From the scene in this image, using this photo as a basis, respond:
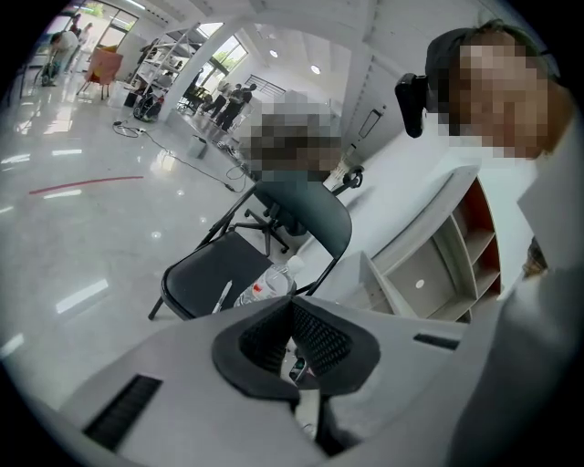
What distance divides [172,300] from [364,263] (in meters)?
0.652

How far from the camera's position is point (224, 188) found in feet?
5.512

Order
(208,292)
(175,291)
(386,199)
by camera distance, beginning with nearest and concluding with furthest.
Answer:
(175,291), (208,292), (386,199)

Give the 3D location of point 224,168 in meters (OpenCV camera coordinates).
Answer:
(-0.940, -0.887, 1.719)

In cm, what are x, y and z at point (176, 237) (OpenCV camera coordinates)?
(-79.8, 4.4, 79.6)

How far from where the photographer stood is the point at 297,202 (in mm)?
508

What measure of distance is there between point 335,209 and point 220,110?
3950 mm

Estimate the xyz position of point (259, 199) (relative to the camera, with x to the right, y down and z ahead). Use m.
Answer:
(-0.254, -0.260, 1.080)

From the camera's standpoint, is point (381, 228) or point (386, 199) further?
point (386, 199)

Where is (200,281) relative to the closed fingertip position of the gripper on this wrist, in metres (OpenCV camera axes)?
(-0.248, 0.080, 0.204)

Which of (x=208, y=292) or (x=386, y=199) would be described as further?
(x=386, y=199)

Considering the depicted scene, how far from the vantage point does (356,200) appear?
3.867 feet

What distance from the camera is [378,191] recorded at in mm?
861

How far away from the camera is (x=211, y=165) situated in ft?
5.672

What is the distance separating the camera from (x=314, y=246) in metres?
1.247

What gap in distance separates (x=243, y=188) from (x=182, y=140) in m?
1.445

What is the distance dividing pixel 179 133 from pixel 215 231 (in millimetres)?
2591

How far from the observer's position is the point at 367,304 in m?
0.404

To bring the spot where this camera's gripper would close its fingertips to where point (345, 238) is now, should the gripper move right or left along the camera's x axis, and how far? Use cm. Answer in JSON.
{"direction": "right", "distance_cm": 21.2}

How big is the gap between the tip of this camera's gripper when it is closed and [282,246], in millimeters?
1487

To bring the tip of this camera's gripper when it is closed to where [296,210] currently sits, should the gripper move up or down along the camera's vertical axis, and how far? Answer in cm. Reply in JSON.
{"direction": "up", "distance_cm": 13.4}

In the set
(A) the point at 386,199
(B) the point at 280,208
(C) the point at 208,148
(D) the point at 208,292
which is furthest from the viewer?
(C) the point at 208,148

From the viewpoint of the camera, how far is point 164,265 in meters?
0.624

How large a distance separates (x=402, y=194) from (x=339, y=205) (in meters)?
0.334

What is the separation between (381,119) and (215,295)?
3.811 m

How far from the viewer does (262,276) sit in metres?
0.297

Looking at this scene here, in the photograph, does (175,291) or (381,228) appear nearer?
(175,291)
